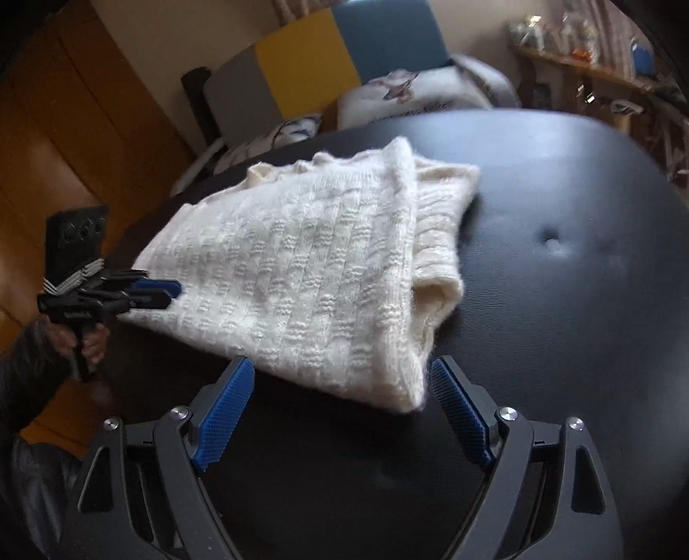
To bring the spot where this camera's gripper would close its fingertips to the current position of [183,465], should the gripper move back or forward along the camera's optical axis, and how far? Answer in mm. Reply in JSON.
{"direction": "back", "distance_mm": 74}

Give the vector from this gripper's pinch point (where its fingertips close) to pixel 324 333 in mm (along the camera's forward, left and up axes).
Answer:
(22, 10, 11)

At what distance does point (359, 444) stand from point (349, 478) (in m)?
0.023

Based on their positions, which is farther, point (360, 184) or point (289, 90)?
point (289, 90)

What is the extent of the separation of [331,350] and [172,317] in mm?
165

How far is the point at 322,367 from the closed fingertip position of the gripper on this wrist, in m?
0.016

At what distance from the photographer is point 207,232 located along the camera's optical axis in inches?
10.32

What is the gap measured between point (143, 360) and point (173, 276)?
128 millimetres

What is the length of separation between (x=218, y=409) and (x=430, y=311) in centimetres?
12.0

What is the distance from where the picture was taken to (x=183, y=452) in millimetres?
60

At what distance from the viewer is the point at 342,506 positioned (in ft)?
0.382

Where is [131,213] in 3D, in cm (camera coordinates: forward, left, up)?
(106.0, 112.0, 40.8)

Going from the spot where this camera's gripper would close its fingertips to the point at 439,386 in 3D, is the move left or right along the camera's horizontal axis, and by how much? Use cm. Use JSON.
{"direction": "right", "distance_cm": 4.2}

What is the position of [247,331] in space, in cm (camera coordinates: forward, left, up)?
(17.6, 6.4, -3.0)

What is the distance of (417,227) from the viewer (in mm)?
169

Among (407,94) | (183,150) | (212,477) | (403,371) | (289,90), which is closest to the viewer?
(403,371)

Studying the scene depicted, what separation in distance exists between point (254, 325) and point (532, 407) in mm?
183

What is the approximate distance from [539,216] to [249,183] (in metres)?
0.364

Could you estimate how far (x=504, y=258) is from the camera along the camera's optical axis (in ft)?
0.521

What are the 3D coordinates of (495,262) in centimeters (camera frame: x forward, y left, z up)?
(16.1, -10.9, 1.8)

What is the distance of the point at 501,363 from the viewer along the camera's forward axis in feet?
0.410

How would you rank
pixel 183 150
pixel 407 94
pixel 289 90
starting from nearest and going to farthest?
pixel 407 94, pixel 289 90, pixel 183 150

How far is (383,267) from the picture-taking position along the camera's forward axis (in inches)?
5.99

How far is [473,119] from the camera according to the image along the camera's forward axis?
27.3 cm

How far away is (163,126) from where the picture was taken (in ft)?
3.674

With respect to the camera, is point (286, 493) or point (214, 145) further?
point (214, 145)
